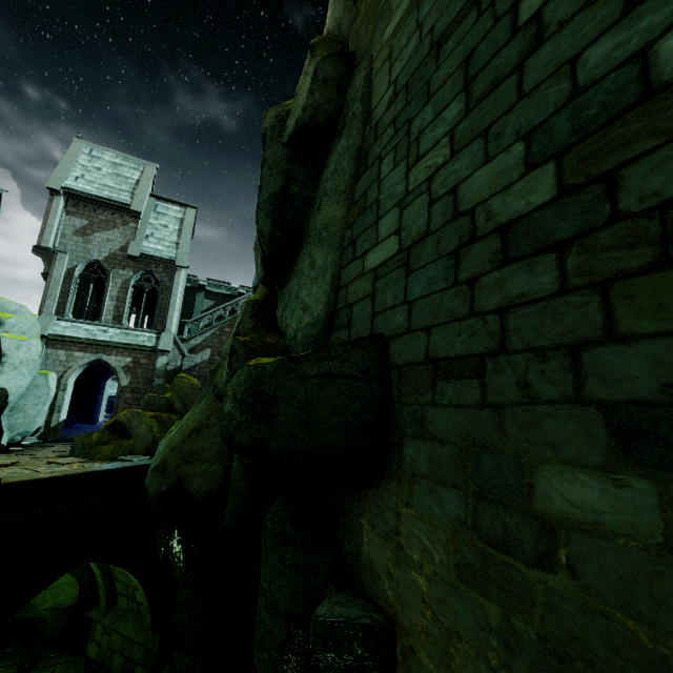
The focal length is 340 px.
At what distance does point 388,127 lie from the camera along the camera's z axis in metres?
6.07

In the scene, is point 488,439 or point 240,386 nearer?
point 488,439

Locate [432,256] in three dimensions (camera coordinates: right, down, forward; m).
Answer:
(1.26, -1.05, 4.39)

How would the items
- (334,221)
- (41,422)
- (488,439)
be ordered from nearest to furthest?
1. (488,439)
2. (334,221)
3. (41,422)

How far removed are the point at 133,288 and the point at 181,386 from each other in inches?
328

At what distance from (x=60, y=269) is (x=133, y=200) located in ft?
22.6

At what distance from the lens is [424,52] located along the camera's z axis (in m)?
5.36

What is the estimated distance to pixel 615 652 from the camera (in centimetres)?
215

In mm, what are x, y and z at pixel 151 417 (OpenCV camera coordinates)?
(-10155, 4484, 18516)

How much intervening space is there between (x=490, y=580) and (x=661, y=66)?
425 centimetres

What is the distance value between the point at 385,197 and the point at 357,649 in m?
6.39

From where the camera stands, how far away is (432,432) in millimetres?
3906

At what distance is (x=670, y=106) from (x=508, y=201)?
4.13 ft

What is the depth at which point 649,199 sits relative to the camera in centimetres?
236

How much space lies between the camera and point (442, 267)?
4.20m

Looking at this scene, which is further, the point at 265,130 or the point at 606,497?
the point at 265,130

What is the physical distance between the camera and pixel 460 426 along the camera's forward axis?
11.7ft

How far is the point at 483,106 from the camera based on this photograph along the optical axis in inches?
157

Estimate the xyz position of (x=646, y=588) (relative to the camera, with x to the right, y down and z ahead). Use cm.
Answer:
(190, 155, 206)

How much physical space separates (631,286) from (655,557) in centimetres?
173

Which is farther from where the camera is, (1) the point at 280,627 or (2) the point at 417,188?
(1) the point at 280,627

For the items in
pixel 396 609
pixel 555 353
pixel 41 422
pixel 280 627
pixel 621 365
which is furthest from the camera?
pixel 41 422

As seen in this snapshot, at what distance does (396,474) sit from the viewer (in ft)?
14.3
